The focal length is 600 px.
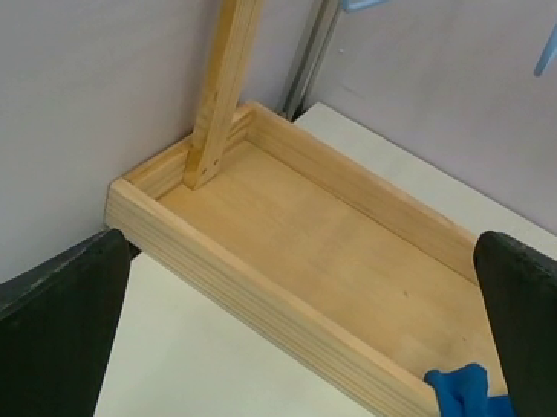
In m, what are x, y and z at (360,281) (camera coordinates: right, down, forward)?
(0.085, 0.075, 0.616)

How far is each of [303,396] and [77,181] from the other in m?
0.26

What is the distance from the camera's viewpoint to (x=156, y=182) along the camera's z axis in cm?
59.4

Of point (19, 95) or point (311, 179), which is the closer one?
point (19, 95)

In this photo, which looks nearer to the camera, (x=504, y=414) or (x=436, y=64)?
(x=504, y=414)

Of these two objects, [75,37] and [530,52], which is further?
[530,52]

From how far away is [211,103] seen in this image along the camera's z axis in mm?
565

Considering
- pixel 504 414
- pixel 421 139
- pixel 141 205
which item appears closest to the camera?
pixel 504 414

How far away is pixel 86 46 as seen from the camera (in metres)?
0.41

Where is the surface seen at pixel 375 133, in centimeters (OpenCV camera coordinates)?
(13.9, -10.7, 84.2)

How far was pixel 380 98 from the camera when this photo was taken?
0.81 meters

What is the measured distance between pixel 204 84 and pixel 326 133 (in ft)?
0.93

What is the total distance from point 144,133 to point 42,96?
15.4cm

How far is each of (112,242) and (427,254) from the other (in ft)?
1.90

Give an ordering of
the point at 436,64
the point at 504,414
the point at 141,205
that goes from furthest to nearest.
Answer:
1. the point at 436,64
2. the point at 141,205
3. the point at 504,414

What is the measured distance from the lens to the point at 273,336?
0.53 metres

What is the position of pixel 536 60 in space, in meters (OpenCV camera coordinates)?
(0.307, -0.177, 0.683)

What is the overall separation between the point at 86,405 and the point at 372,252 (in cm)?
54.7

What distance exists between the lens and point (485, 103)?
2.433 feet

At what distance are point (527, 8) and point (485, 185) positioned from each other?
246mm

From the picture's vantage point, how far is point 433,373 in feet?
1.65

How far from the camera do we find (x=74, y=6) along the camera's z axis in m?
0.38

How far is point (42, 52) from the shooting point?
38.0 cm
